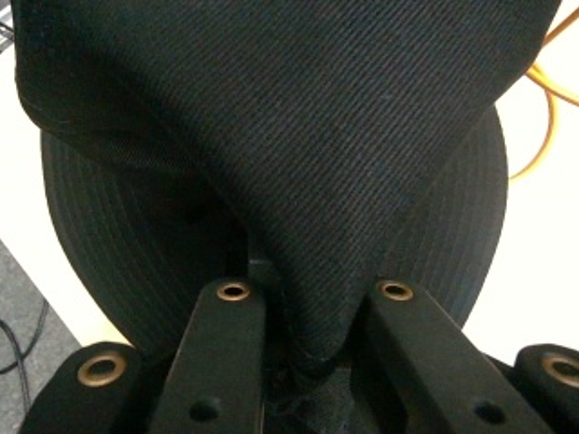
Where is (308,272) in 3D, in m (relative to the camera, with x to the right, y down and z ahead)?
(0.003, 0.010, 0.071)

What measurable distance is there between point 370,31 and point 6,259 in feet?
3.879

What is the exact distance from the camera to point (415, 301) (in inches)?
3.16

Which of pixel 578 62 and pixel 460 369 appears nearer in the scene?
pixel 460 369

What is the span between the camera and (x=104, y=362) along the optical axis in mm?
60

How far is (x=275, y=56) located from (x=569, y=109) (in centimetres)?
43.0

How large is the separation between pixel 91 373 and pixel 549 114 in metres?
0.450

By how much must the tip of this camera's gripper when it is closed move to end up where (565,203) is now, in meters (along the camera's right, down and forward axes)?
(0.252, -0.020, 0.267)

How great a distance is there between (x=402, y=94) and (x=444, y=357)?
0.140ft

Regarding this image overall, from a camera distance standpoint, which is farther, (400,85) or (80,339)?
(80,339)

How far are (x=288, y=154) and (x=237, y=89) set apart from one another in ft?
0.045

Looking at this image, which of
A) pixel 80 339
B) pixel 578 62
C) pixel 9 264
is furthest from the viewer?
pixel 9 264

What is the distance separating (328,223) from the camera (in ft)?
0.223

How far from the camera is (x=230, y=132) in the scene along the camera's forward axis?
2.59 inches

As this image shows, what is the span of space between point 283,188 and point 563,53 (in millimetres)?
456

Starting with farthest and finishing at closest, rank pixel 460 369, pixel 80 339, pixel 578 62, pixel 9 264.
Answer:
pixel 9 264, pixel 578 62, pixel 80 339, pixel 460 369

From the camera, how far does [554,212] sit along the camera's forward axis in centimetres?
37.9

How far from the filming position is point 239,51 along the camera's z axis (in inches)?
2.58

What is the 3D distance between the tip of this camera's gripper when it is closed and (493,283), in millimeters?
316

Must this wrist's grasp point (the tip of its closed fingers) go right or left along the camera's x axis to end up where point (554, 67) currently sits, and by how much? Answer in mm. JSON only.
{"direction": "right", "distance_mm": 255}

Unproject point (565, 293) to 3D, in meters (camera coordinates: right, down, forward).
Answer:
(0.244, 0.068, 0.369)

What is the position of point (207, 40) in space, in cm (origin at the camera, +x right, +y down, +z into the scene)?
(-1.4, -3.0, 6.6)

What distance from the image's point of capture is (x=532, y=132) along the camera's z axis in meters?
0.390

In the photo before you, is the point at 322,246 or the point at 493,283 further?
the point at 493,283

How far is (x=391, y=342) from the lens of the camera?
69 millimetres

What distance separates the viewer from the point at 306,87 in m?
0.065

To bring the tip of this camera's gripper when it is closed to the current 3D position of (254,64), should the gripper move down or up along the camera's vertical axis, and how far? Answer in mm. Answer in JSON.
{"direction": "up", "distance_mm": 33}
